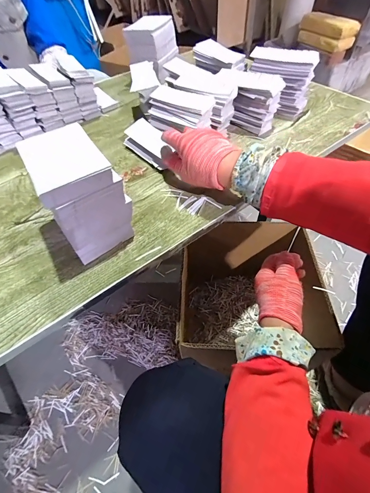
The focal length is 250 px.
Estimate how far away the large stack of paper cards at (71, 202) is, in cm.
34.0
